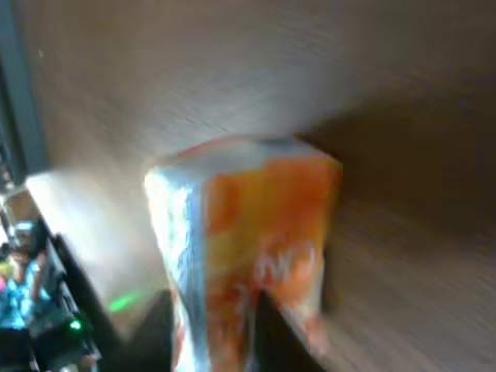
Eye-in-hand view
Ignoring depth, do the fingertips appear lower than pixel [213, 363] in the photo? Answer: no
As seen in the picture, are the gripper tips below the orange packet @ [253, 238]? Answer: yes
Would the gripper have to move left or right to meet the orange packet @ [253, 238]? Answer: right
